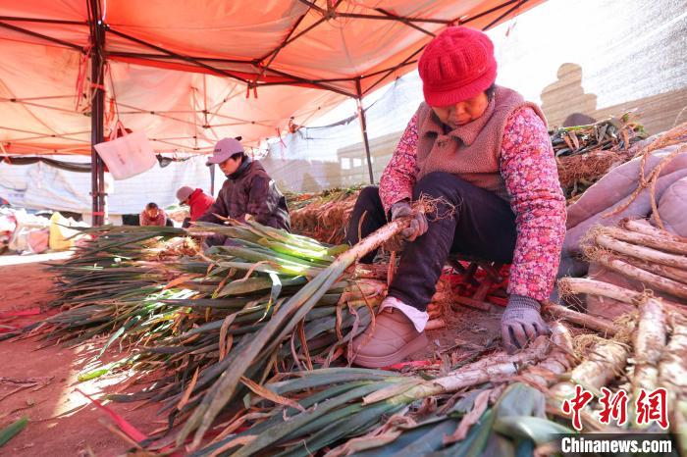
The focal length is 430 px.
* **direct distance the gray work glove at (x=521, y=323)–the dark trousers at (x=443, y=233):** 309 mm
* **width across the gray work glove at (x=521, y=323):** 128 mm
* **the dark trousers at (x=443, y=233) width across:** 496 mm
